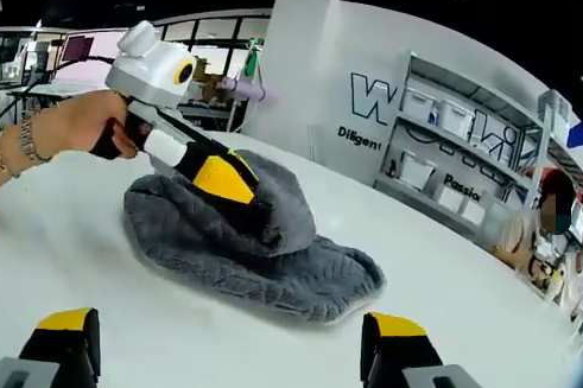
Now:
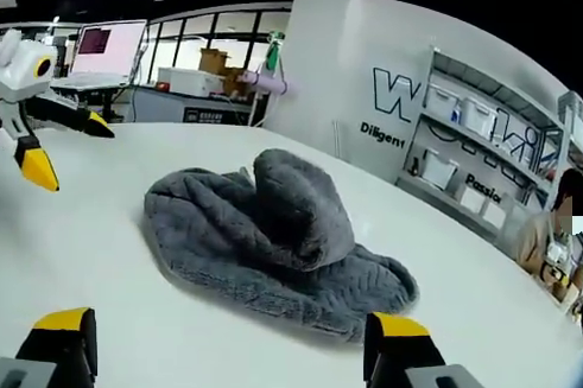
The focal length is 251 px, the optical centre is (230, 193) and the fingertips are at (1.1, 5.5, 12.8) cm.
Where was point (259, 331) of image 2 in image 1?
[228, 312]
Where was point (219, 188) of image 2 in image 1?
[190, 185]
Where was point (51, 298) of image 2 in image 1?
[42, 294]
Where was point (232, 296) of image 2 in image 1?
[200, 278]
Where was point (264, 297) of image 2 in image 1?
[229, 279]
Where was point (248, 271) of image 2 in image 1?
[217, 258]
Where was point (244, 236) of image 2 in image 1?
[212, 227]
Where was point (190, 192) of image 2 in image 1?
[165, 190]
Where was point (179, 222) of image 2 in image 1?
[155, 216]
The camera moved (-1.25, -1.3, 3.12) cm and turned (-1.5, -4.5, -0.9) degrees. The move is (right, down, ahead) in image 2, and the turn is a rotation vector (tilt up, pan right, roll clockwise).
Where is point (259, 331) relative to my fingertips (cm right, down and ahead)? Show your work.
Same point in image 1: (228, 312)
Lens distortion: too large to triangulate
Depth ~ 19.6 cm
Right of the camera ~ 2.5 cm
Down from the camera ~ 12.1 cm
From the fingertips = (right, down, depth) - fingertips = (2.5, 12.1, 19.6) - (1.1, 5.5, 12.8) = (1.4, 6.6, 6.8) cm
Would the fingertips close on that exact spot? no
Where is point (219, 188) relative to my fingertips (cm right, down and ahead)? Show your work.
Same point in image 1: (190, 185)
Lens distortion: too large to triangulate
Depth ~ 31.5 cm
Right of the camera = (x - centre x) * depth / focal length = (219 - 230) * 31.5 / 251 = -1.4 cm
Down from the camera = (y - centre y) * depth / focal length = (188 - 193) * 31.5 / 251 = -0.6 cm
From the fingertips = (right, down, depth) - fingertips = (-1.4, -0.6, 31.5) - (1.1, 5.5, 12.8) = (-2.5, -6.1, 18.7) cm
Would the fingertips close on that exact spot? no
